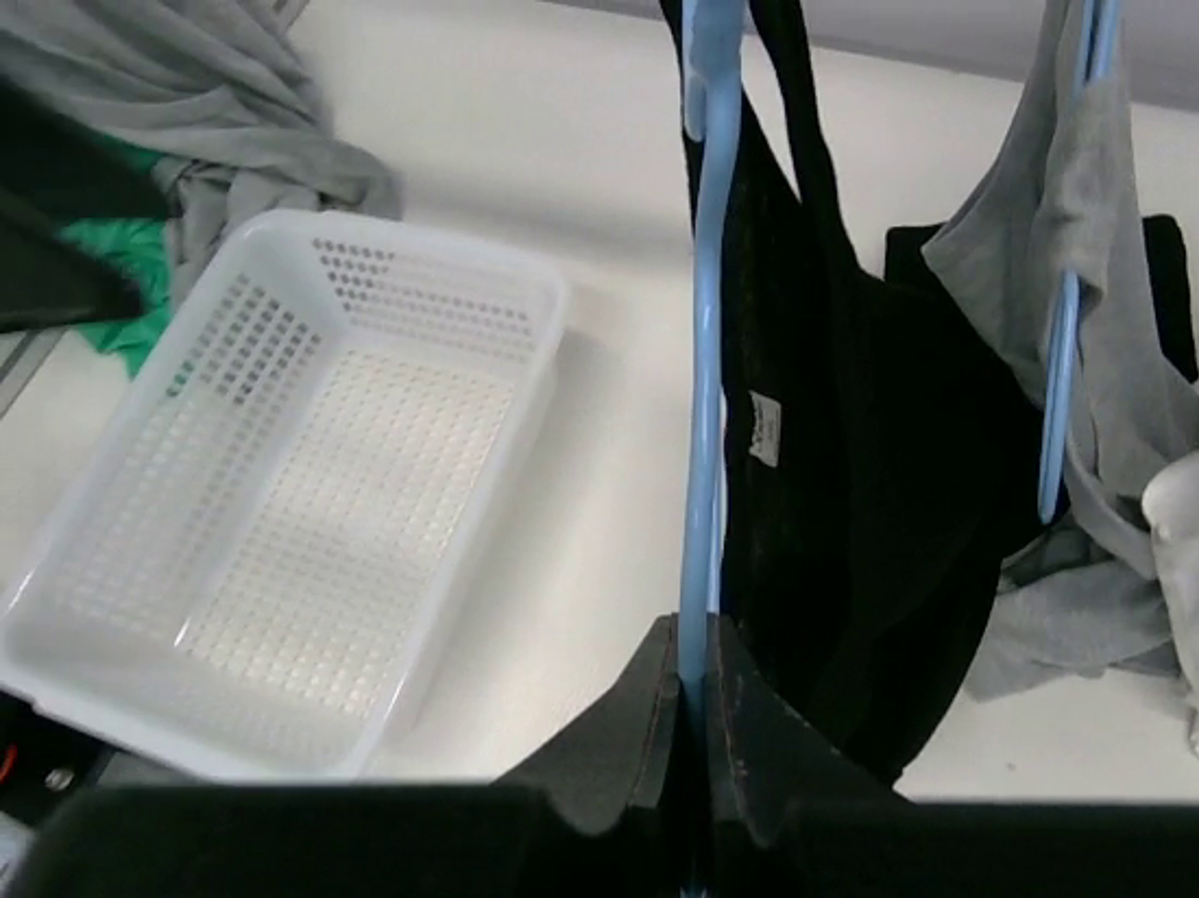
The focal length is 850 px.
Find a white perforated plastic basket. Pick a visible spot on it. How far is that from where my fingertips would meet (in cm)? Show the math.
Where the fingertips would meet: pixel (692, 634), depth: about 14.9 cm
White perforated plastic basket: pixel (240, 593), depth: about 58.9 cm
Ahead = object depth - fingertip depth = 58.9 - 14.9 = 44.0 cm
Right of the fingertips: about -31.9 cm
Down from the fingertips: about 2.4 cm
Straight-line distance = sqrt(ahead^2 + right^2 + down^2) = sqrt(44.0^2 + (-31.9)^2 + 2.4^2) = 54.4 cm
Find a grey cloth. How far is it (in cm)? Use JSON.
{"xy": [201, 81], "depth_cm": 64.0}
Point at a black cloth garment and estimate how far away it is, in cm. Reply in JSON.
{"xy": [927, 456], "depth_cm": 51.0}
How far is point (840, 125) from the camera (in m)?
0.683
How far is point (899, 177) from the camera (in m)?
0.656
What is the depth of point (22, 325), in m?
0.233
